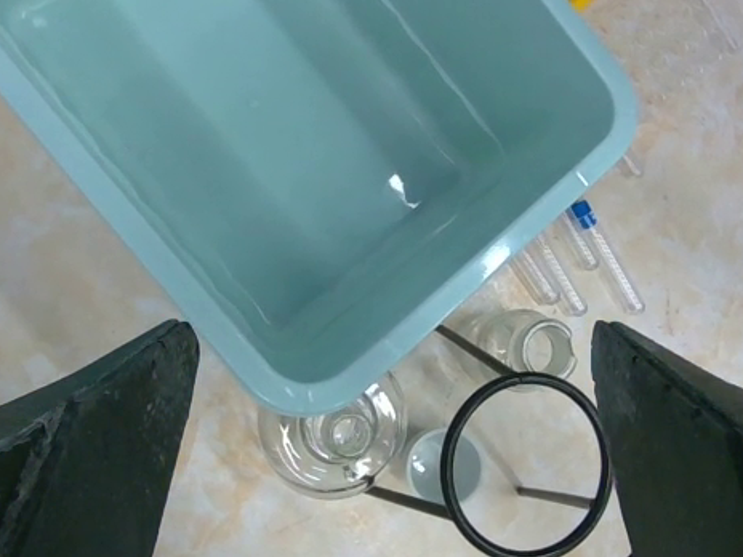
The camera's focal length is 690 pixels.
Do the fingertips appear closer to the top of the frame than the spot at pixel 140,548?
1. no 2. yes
2.

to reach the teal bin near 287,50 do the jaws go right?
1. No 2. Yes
1.

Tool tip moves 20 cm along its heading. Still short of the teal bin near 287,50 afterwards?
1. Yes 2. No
1.

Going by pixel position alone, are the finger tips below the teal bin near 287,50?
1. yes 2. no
1.

